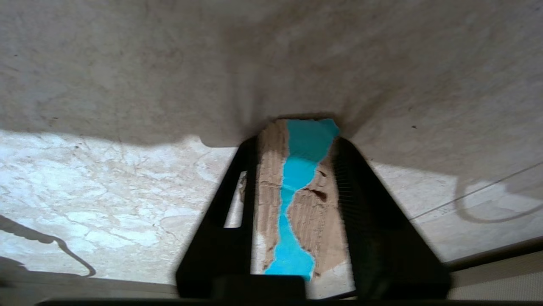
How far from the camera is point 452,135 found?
0.402 feet

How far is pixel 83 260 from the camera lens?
0.870 feet

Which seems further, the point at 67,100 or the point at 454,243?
the point at 454,243

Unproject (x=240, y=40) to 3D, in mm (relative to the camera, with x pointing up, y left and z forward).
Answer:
(36, 9, 86)

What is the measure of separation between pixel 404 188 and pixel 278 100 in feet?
0.328

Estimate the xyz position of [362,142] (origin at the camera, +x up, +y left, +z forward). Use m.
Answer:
(0.006, -0.042, 0.126)

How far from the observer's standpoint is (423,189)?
162 mm

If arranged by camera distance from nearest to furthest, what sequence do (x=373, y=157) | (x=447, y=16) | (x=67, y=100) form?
1. (x=447, y=16)
2. (x=67, y=100)
3. (x=373, y=157)

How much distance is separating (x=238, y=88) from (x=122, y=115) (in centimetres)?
5.0

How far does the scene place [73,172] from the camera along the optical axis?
0.470ft

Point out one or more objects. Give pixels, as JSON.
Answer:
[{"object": "scrap", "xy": [296, 199]}]

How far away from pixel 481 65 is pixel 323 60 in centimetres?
5.5

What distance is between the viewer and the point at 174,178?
148 millimetres

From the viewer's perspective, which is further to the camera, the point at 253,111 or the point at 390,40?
the point at 253,111

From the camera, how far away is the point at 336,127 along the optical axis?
0.118m

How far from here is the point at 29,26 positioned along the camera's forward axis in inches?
3.21

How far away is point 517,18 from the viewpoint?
8.1cm

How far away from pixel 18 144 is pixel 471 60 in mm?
186
